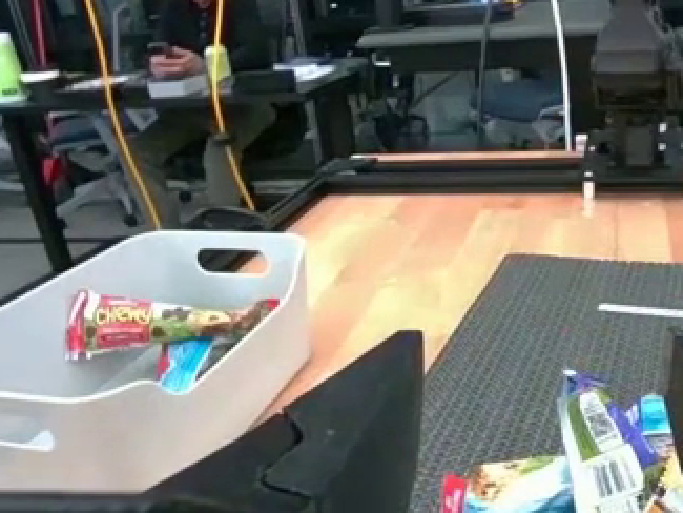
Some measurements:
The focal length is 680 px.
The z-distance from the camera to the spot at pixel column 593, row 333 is 45.0 cm.
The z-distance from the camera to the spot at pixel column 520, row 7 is 116.6 cm.
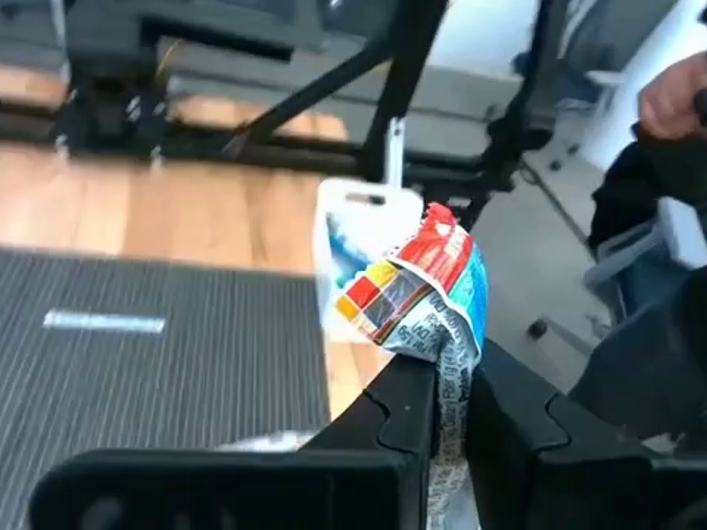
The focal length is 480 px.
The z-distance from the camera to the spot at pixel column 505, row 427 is 6.3 cm.
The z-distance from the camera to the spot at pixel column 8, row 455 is 37.5 cm.
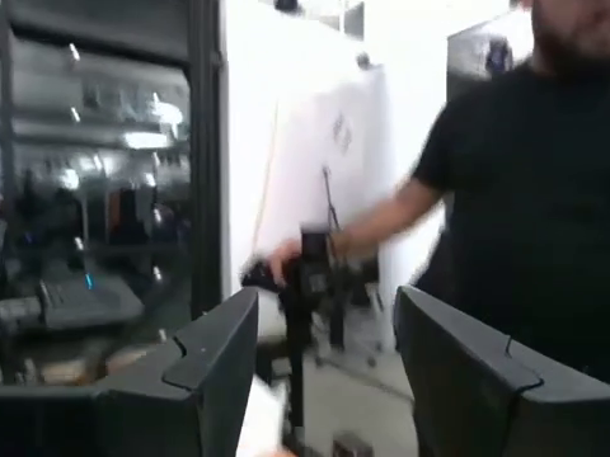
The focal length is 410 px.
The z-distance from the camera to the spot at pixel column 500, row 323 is 59.4 cm.
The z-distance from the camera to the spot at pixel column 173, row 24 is 303.6 cm.
